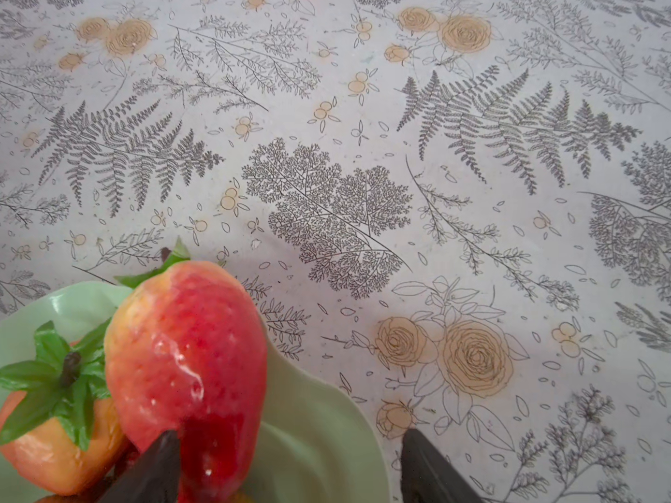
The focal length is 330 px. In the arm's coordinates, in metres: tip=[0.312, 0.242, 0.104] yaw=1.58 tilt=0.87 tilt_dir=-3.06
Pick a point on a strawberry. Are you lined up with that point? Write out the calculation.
Strawberry: pixel (193, 365)
Where the gripper would land if lowered straight down: (298, 434)
Error right in the image ≈ -0.028 m
Error up in the image ≈ 0.022 m
Image right, in the arm's axes = (cos(yaw), sin(yaw)) = (cos(1.58), sin(1.58)) = (-0.009, 1.000)
Image up, in the arm's axes = (-sin(yaw), cos(yaw)) = (-1.000, -0.009)
Move = error right · image right + error up · image up = -0.028 · (-0.009, 1.000) + 0.022 · (-1.000, -0.009) = (-0.022, -0.028) m
Goal = tip + move = (0.312, 0.242) + (-0.022, -0.028) = (0.290, 0.214) m
Length of the move = √((-0.022)² + (-0.028)²) = 0.036 m
Lined up (within 0.02 m)? 0.036 ≥ 0.02, so no
